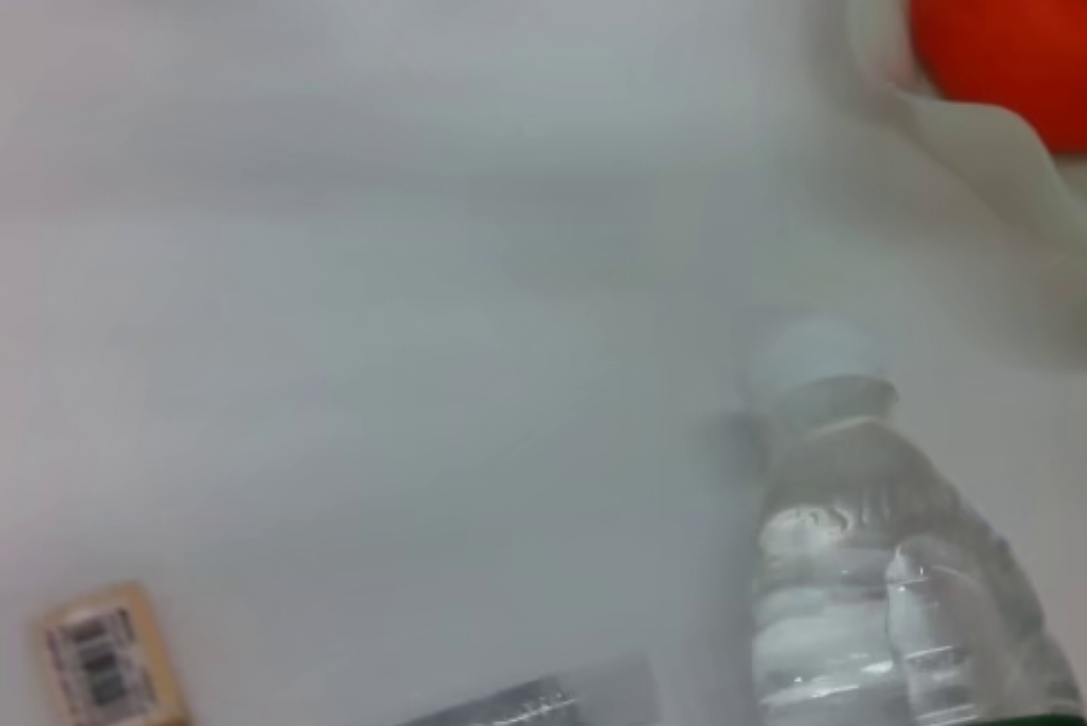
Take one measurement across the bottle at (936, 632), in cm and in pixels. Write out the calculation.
Physical size ~ 5.7 cm
Endpoints: (755, 693), (1037, 599)
Size in pixels = sqrt((1037 - 755)**2 + (693 - 599)**2) = 297 px
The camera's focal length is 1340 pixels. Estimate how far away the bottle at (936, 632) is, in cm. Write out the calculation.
Distance = focal length * physical size / size in pixels = 1340 * 5.7 / 297 = 25.7 cm
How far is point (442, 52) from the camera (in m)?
0.387
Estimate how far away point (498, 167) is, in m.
0.366
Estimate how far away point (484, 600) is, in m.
0.296
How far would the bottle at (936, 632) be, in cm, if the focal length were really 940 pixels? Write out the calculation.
Distance = focal length * physical size / size in pixels = 940 * 5.7 / 297 = 18.0 cm
